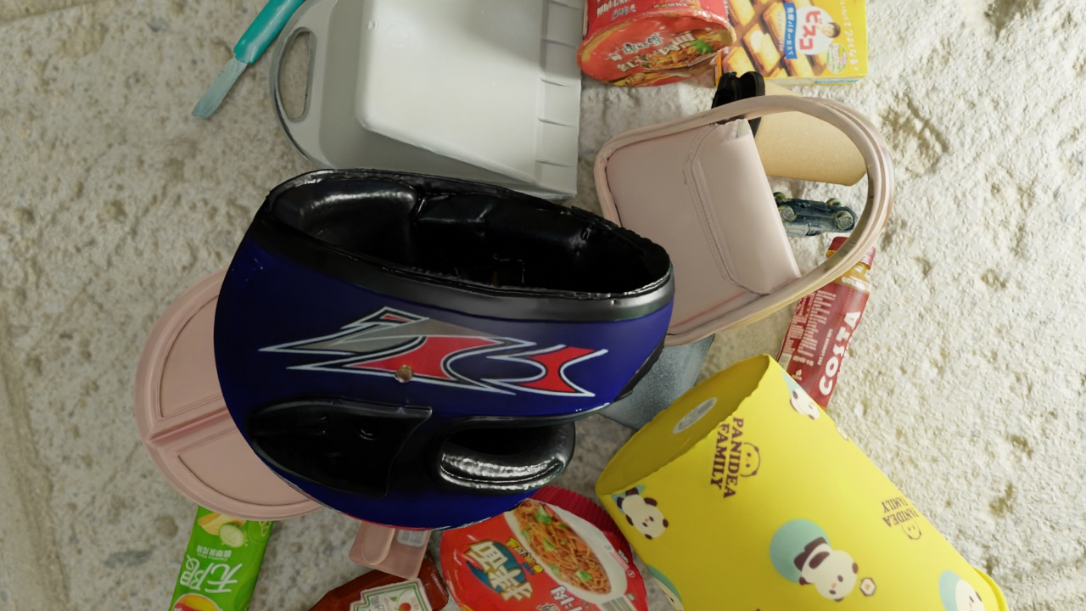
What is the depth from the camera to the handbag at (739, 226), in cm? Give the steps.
Edges: (602, 215), (873, 126)
Real size across the line of sight ≈ 23.6 cm
Size in the image = √((873 − 602)² + (215 − 126)²) = 285 px
Focal length ≈ 780 px
Distance from the camera = focal length × real size / size in the image = 780 × 23.6 / 285 = 64.6 cm
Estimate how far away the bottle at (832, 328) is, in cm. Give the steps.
Edges: (875, 248), (816, 402)
Real size across the line of sight ≈ 15.3 cm
Size in the image = √((875 − 816)² + (402 − 248)²) = 165 px
Distance from the camera = focal length × real size / size in the image = 780 × 15.3 / 165 = 72.3 cm
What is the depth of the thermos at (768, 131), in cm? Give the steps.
Edges: (718, 80), (853, 185)
Real size across the line of sight ≈ 15.6 cm
Size in the image = √((853 − 718)² + (185 − 80)²) = 171 px
Distance from the camera = focal length × real size / size in the image = 780 × 15.6 / 171 = 71.2 cm
